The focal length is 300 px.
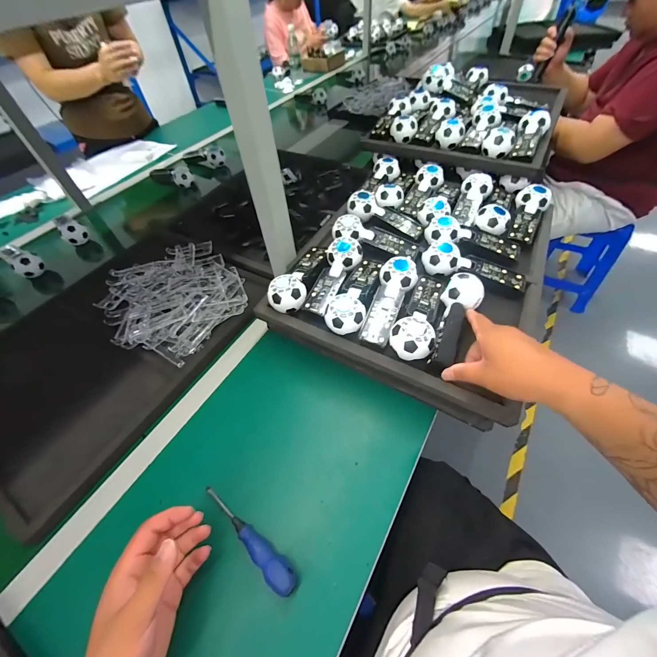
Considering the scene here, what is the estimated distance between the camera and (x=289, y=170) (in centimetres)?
94.8

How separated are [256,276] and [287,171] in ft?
1.479

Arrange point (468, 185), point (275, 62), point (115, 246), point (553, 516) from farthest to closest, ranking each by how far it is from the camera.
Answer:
point (275, 62), point (553, 516), point (115, 246), point (468, 185)

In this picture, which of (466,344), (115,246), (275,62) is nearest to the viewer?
(466,344)

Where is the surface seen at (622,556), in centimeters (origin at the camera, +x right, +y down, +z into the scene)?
(97.3, 75.3, 98.4)

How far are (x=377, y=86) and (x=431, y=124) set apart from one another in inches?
37.55

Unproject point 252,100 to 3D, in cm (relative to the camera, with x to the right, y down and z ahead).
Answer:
(-9.5, -28.3, 37.0)

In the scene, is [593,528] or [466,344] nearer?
[466,344]

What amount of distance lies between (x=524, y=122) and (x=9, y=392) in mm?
1260

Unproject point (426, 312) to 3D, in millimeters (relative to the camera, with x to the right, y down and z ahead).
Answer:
(154, -25, 467)

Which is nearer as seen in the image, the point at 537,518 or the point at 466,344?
the point at 466,344

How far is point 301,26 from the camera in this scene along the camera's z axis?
202.4 cm

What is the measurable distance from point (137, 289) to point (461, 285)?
66.9cm

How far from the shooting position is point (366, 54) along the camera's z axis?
1.955m

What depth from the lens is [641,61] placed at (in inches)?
35.60

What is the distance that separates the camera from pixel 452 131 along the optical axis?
692 mm

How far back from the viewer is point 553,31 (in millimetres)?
1004

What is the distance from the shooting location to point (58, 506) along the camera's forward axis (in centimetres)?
42.5

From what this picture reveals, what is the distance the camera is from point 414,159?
79.0cm

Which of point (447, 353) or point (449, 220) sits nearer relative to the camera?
point (447, 353)

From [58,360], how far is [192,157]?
2.684 ft

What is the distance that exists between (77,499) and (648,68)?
1.691 metres

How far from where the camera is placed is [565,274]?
174.7 cm
